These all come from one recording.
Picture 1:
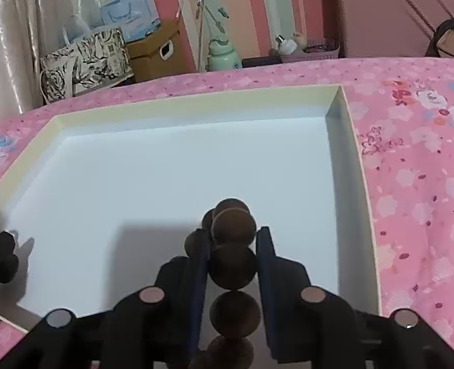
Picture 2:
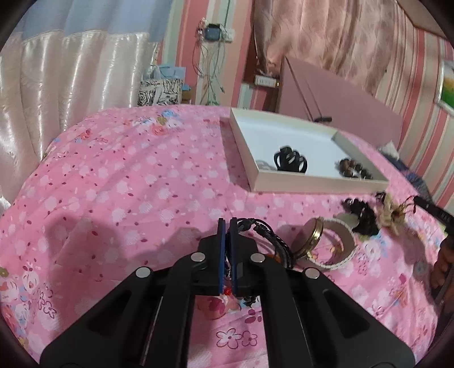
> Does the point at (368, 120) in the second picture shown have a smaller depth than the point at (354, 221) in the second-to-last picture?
No
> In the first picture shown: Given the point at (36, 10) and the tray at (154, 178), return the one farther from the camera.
point at (36, 10)
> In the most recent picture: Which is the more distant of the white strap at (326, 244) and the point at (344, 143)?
point at (344, 143)
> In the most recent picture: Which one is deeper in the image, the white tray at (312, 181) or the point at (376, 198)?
point at (376, 198)
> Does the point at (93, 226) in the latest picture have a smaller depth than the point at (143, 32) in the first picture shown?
Yes
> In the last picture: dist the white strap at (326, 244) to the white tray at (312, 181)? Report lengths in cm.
8.6
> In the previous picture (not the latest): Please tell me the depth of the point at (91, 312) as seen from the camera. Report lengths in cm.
17.9
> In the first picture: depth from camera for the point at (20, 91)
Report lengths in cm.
56.5
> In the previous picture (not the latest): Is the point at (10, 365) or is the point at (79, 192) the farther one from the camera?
point at (79, 192)
